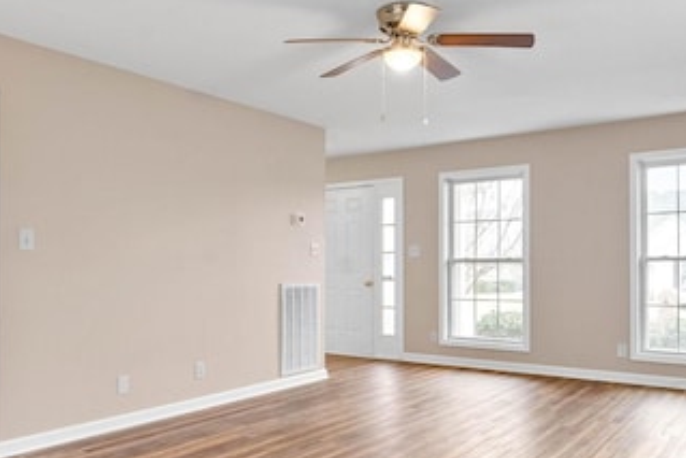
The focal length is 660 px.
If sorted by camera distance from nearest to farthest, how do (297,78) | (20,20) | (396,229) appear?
(20,20), (297,78), (396,229)

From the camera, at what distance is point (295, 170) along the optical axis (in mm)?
6101

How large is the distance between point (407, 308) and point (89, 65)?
4.61 meters

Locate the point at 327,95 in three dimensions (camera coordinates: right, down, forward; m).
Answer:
(-0.14, -1.05, 5.28)

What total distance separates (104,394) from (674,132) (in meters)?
5.33

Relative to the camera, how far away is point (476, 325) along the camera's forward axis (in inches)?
287

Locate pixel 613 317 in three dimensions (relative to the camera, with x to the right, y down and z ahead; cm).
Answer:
(253, 85, 641)

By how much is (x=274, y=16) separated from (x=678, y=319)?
470 cm

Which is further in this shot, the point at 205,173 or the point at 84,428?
the point at 205,173

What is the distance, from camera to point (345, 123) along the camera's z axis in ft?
20.7

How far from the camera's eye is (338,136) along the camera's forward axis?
690 cm

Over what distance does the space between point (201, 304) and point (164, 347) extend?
1.57 ft

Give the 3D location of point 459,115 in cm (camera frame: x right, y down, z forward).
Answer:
(101, -101, 604)

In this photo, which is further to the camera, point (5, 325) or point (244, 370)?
point (244, 370)

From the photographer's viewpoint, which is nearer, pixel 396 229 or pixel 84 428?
pixel 84 428

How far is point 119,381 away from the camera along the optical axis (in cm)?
427

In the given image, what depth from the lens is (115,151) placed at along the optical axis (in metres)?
4.38

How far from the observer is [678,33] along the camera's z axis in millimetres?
4071

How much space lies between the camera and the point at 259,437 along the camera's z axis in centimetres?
411

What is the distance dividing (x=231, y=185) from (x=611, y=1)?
9.92ft

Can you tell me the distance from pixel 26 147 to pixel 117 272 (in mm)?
1000

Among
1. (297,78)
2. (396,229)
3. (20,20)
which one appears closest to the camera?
(20,20)

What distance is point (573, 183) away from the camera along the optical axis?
669cm
